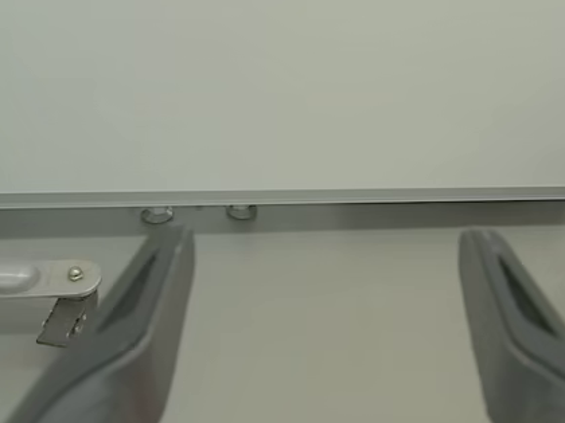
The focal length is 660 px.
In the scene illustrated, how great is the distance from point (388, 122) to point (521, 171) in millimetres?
194

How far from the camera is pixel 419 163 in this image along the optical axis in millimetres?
750

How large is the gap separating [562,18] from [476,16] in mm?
95

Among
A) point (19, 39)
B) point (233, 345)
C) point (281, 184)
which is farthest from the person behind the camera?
point (281, 184)

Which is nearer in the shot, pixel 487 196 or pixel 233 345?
pixel 233 345

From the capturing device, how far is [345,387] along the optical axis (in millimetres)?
637

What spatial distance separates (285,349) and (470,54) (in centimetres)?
36.0

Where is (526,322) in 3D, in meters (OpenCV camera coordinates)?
(0.031, 0.014, 0.082)

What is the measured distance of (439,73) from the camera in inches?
26.71

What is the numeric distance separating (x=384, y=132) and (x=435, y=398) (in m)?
0.286

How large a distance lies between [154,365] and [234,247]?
0.702 meters

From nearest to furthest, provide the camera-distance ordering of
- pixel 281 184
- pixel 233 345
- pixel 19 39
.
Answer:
pixel 19 39 < pixel 233 345 < pixel 281 184

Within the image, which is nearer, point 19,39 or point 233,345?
point 19,39

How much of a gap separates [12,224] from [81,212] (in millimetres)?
79

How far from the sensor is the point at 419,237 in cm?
83.0

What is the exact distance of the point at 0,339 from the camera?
65.2cm

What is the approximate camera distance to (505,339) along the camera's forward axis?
0.267 feet

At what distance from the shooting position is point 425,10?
2.078ft

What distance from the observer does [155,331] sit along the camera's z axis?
0.279 ft

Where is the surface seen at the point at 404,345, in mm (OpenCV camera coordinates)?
(130, 141, 684)

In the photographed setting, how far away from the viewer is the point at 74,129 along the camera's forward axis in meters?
0.662

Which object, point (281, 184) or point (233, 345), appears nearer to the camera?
point (233, 345)

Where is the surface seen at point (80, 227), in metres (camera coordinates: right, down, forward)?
(-0.239, 0.019, 0.789)
